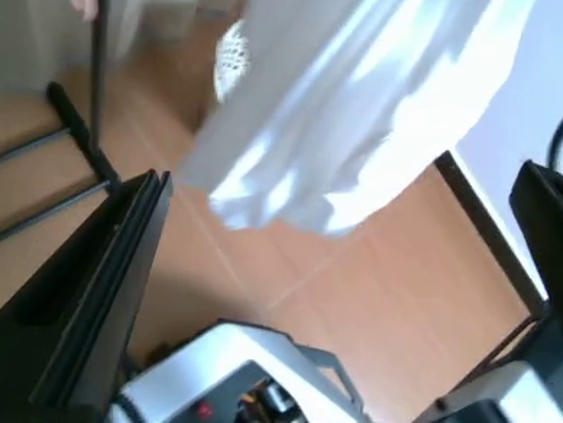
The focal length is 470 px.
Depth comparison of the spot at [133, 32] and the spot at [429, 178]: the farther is the spot at [429, 178].
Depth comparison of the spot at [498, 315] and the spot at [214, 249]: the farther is the spot at [498, 315].
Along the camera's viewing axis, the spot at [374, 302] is 1.42m out.
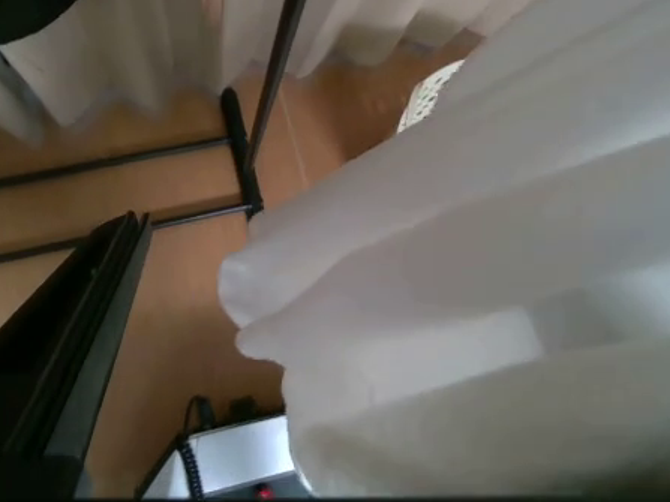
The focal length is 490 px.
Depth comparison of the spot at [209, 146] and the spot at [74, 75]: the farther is the spot at [209, 146].
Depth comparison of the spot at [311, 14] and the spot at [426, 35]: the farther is the spot at [426, 35].
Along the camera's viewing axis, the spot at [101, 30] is 0.80m out.
